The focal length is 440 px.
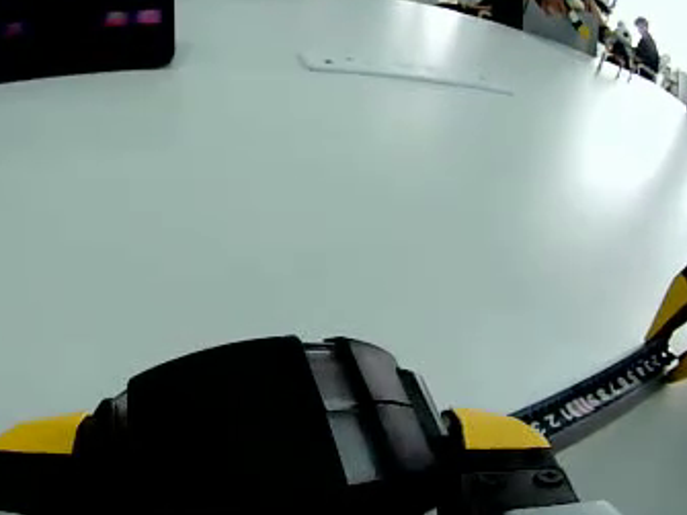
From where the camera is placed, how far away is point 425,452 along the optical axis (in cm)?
7.9

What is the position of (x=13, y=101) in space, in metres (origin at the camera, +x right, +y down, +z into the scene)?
(-0.291, -0.136, 0.286)

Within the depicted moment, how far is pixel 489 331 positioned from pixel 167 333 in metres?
0.162

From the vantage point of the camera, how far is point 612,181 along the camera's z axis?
0.428 m

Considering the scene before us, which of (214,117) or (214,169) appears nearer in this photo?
(214,169)

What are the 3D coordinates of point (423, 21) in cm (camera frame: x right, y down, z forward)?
(19.2, -51.2, 84.8)

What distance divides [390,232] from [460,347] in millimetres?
86

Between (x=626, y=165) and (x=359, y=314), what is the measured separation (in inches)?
19.28

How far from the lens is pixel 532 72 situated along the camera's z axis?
726 mm

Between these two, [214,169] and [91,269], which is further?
[214,169]

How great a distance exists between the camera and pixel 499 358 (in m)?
0.211

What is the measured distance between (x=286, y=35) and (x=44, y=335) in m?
0.514

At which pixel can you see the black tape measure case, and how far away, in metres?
(263,468), 0.067 metres

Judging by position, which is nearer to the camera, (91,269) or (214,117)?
(91,269)

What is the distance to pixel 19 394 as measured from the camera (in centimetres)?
13.3

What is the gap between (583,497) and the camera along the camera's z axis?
15.7 cm

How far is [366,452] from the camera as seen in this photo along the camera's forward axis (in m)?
0.071

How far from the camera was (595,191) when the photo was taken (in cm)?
39.1
